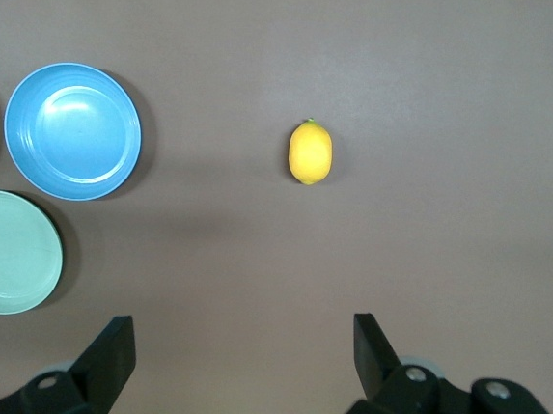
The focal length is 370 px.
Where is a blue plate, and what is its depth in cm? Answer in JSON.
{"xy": [72, 124], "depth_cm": 55.0}
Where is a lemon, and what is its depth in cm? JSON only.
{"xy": [311, 141], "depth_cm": 49.6}
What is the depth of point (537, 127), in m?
0.552
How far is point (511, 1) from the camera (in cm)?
52.6
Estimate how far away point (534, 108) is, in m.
0.548
